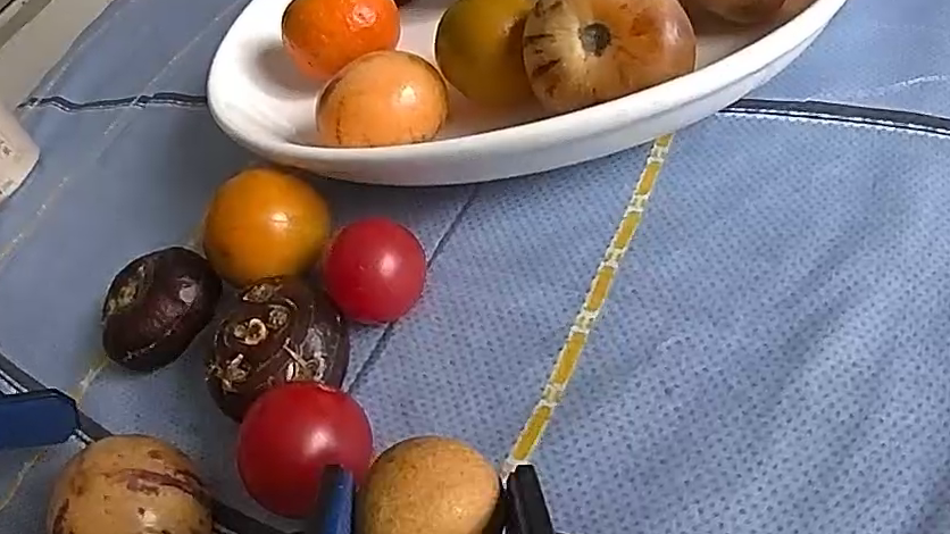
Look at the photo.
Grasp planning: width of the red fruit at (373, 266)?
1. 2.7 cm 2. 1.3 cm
1
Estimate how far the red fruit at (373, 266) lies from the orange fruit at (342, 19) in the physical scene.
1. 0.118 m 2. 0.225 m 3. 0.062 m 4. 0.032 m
1
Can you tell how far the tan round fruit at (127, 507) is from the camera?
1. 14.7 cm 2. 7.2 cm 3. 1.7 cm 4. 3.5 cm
1
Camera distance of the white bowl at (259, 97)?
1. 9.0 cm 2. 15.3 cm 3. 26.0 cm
3
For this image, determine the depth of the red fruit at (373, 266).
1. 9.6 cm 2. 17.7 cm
2
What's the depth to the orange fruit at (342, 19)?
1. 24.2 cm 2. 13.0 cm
1
